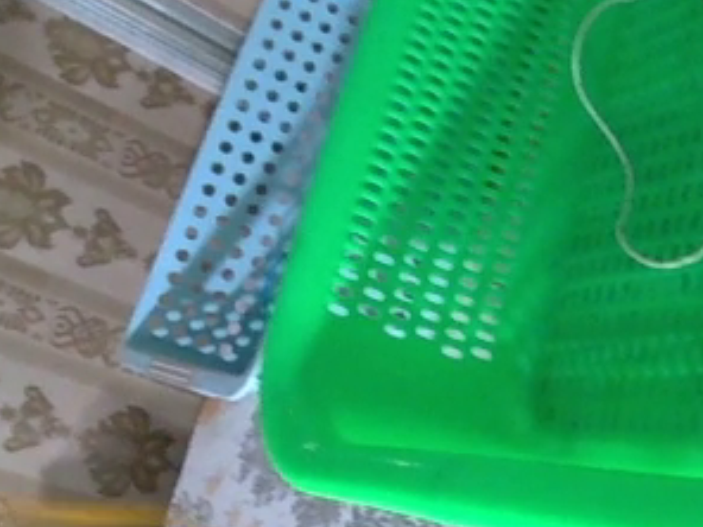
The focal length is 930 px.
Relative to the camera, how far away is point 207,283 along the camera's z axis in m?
0.580

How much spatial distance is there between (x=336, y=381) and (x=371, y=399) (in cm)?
1.4

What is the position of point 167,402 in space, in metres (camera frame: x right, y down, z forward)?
(-0.140, 0.106, 0.713)

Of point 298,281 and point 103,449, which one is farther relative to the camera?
point 103,449

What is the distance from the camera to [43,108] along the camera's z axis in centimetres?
70.1

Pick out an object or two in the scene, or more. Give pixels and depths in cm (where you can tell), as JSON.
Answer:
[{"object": "tan cable", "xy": [575, 58]}, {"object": "green basket", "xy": [568, 478], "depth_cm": 19.4}]

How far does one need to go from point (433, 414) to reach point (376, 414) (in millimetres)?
25

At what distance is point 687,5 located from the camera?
0.363 meters

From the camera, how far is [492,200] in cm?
37.9

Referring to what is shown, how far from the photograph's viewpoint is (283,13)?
1.995ft

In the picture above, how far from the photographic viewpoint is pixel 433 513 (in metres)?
0.225

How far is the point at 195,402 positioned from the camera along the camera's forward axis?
722mm

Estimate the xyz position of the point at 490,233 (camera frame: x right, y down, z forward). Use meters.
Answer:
(0.056, -0.012, 0.374)

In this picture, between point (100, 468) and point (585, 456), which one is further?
point (100, 468)

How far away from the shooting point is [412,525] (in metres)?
0.391

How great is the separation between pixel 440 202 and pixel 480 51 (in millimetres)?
71

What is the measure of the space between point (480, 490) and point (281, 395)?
0.402 feet

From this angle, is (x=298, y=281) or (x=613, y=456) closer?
(x=613, y=456)
